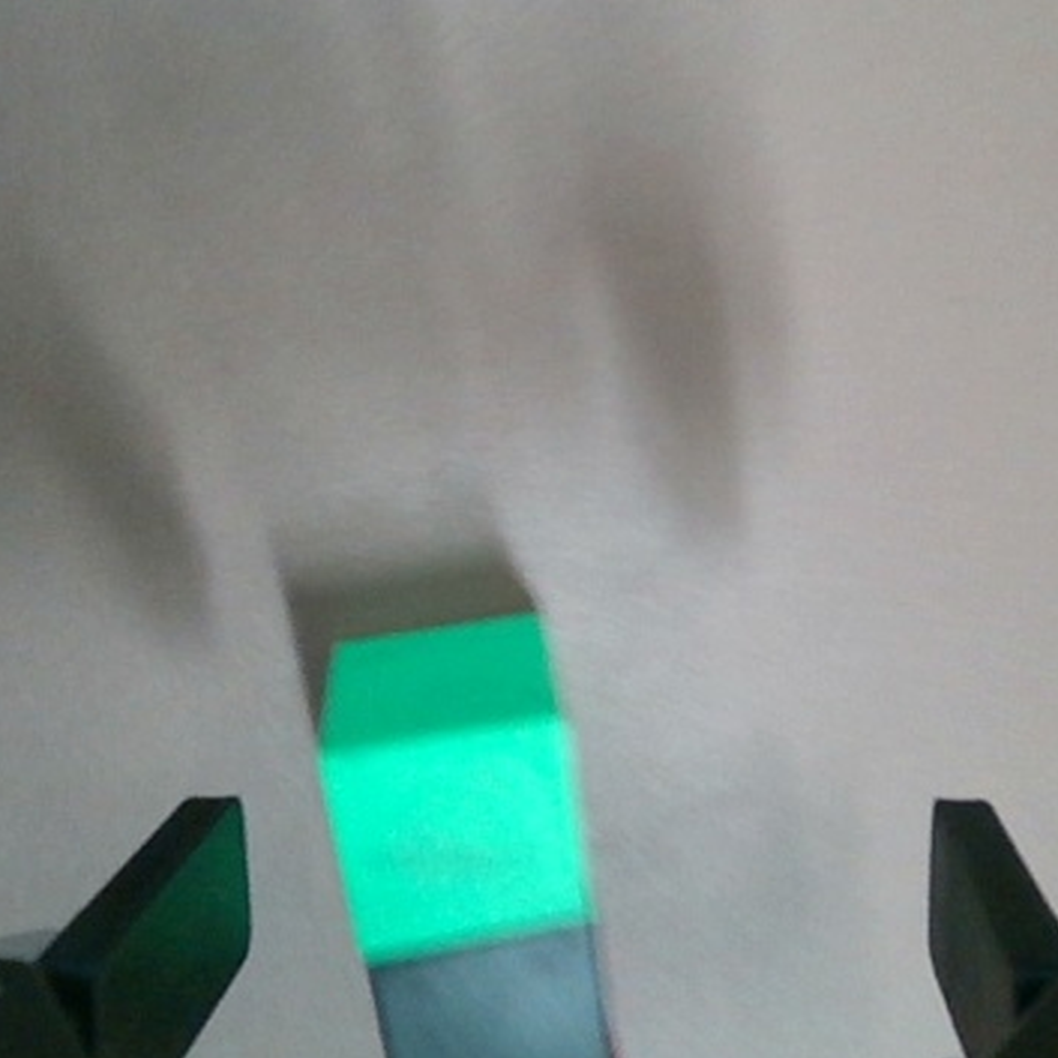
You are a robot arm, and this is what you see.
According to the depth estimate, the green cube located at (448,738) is 6.0 inches from the camera.
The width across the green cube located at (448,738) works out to 1.3 inches.
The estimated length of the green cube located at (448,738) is 1.8 inches.
